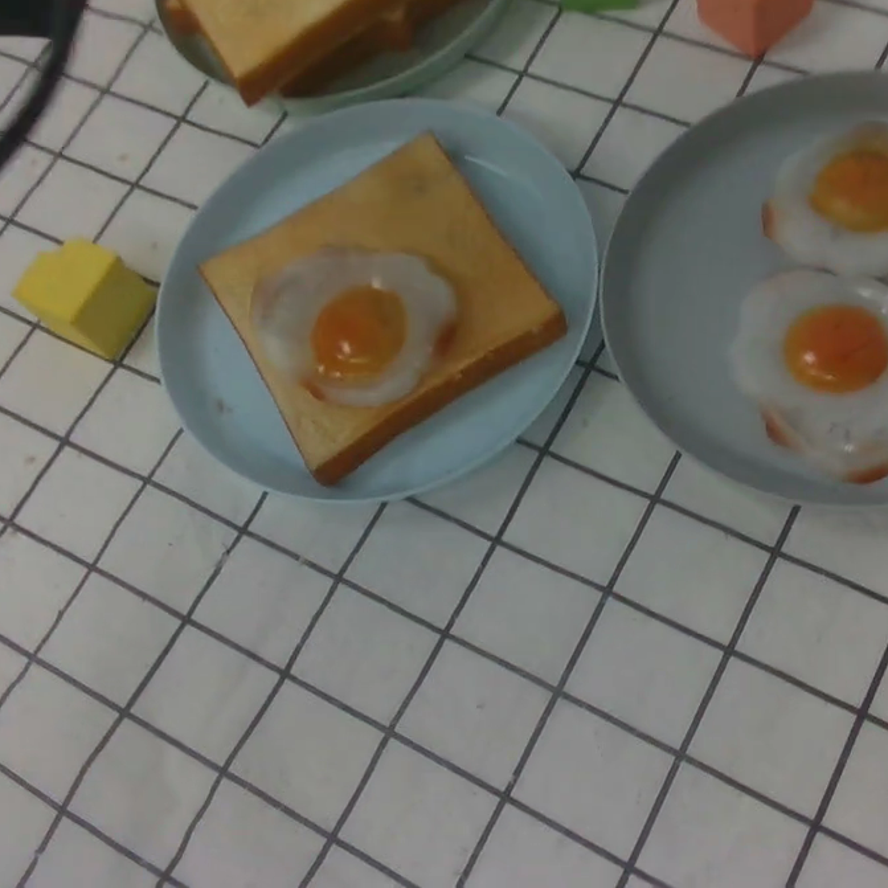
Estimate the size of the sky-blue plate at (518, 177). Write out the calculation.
True span ≈ 18.5 cm
Edge pixels: (226, 464), (532, 138)
Span in pixels = √((532 - 226)² + (464 - 138)²) = 447 px
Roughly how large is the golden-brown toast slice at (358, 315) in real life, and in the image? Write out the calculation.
True span ≈ 11.1 cm
Edge pixels: (263, 377), (495, 228)
Span in pixels = √((495 - 263)² + (377 - 228)²) = 276 px
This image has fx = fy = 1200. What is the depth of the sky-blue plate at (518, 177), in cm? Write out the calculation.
Distance from the camera = focal length × true span / span in pixels = 1200 × 18.5 / 447 = 49.7 cm
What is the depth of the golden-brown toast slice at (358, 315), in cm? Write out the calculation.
Distance from the camera = focal length × true span / span in pixels = 1200 × 11.1 / 276 = 48.3 cm
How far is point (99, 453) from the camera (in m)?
0.503
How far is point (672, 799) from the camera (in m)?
0.401
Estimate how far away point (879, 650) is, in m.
0.407
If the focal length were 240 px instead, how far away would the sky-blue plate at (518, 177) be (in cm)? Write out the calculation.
Distance from the camera = focal length × true span / span in pixels = 240 × 18.5 / 447 = 9.9 cm
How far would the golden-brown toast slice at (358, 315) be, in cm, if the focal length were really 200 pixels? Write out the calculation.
Distance from the camera = focal length × true span / span in pixels = 200 × 11.1 / 276 = 8.0 cm
